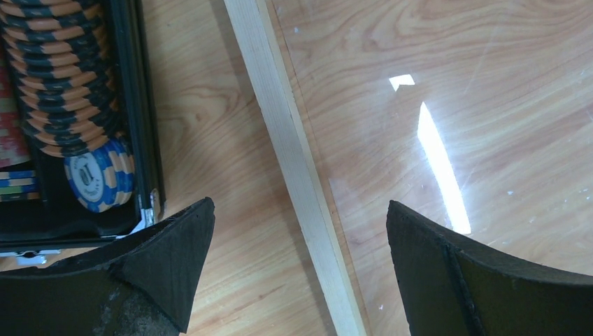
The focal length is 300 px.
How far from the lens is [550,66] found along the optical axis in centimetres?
19.3

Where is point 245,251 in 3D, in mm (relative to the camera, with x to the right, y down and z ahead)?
(-38, 54, 202)

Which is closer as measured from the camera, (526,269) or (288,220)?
(526,269)

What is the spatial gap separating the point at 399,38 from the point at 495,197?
0.131 metres

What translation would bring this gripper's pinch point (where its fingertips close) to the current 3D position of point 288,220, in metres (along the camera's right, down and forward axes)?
(-0.007, 0.015, 0.050)

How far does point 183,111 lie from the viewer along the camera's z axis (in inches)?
6.84

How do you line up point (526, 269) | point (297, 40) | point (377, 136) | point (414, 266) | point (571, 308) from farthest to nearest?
point (377, 136) → point (297, 40) → point (414, 266) → point (526, 269) → point (571, 308)

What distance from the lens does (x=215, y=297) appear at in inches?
8.18

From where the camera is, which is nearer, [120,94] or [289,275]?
[120,94]

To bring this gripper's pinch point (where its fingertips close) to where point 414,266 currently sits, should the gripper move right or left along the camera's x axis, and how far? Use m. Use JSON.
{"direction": "right", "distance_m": 0.044}

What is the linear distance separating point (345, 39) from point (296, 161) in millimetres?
76

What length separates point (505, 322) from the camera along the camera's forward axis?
0.212ft

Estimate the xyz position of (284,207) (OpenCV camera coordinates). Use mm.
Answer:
(-11, 24, 197)

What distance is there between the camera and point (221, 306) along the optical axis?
210 mm

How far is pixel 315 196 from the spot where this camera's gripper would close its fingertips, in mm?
39

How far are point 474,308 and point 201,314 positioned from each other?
0.189 metres

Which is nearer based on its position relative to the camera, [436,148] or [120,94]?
[120,94]

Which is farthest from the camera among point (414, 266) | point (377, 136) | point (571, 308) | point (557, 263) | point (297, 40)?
point (557, 263)

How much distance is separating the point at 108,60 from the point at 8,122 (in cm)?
5.2

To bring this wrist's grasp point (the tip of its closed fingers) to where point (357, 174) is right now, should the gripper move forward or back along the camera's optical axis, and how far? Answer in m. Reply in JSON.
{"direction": "forward", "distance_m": 0.047}

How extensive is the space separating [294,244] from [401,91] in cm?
12.1

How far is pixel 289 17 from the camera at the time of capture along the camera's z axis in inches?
6.58

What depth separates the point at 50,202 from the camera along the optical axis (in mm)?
152

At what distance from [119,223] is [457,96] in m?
0.207

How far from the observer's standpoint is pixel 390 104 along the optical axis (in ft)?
0.614

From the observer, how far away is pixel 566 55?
0.630 feet

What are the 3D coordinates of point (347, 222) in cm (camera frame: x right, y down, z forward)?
(3.1, 3.5, 20.5)
